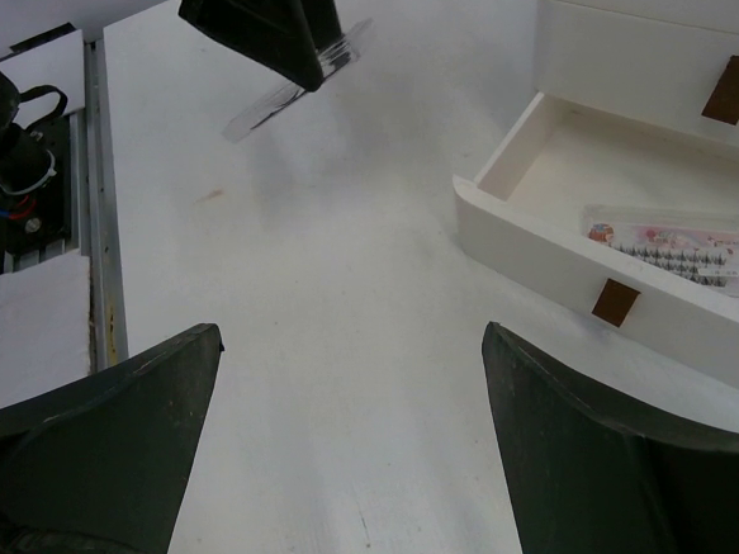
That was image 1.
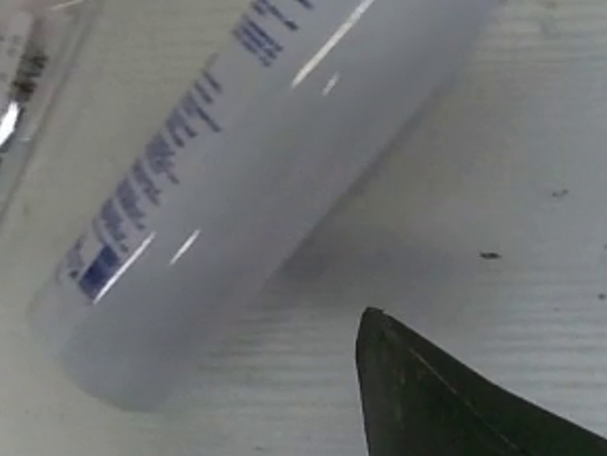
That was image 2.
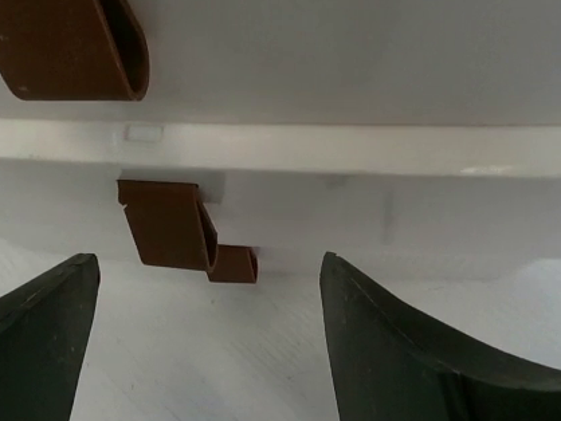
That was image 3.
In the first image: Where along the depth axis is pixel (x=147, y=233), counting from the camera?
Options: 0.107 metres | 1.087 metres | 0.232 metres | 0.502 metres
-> 0.502 metres
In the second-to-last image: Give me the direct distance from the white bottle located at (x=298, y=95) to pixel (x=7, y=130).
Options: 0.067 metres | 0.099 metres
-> 0.099 metres
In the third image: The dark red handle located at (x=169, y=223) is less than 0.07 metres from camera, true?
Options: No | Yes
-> No
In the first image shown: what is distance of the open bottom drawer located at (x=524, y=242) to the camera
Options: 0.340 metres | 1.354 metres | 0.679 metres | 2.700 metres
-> 0.340 metres
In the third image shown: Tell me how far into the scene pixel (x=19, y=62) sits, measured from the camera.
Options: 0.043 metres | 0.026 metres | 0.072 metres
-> 0.072 metres
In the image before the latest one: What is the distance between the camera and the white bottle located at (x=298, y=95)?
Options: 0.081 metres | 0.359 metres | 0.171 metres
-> 0.171 metres
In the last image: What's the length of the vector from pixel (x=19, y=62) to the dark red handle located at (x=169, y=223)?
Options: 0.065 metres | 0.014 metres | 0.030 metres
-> 0.065 metres
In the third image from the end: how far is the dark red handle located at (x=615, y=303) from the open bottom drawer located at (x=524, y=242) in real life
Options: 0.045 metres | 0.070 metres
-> 0.070 metres
